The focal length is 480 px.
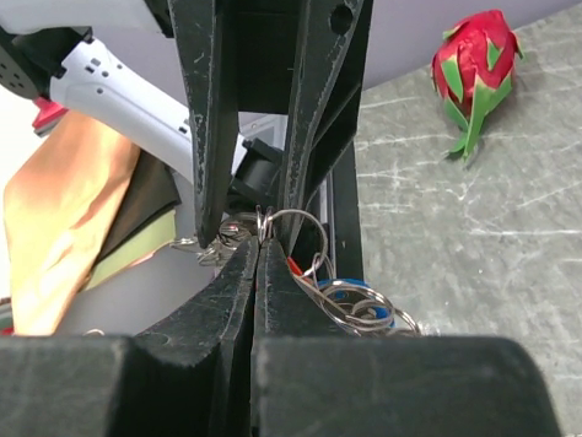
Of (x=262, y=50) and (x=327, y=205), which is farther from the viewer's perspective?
(x=327, y=205)

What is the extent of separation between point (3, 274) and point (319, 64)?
1.09 meters

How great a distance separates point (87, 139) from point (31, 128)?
1.932 ft

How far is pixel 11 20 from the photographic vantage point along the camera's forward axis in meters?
0.38

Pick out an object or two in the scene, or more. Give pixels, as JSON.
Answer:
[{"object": "keyring", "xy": [298, 224]}]

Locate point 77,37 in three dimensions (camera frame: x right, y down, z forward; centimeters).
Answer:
(-20.5, -17.4, 44.5)

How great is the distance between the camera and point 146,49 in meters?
0.73

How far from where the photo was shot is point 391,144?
2.081 feet

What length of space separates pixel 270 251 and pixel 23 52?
395mm

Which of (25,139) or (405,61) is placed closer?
(405,61)

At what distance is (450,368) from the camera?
0.03m

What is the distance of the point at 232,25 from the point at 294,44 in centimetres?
2.7

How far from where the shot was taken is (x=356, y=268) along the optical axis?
54.6 cm

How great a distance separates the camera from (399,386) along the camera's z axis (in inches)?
1.28

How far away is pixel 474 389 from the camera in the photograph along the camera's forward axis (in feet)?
0.11

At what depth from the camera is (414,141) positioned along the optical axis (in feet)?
2.02

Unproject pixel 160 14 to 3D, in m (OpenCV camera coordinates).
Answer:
(-0.086, -0.135, 0.308)

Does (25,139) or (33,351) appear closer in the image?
(33,351)
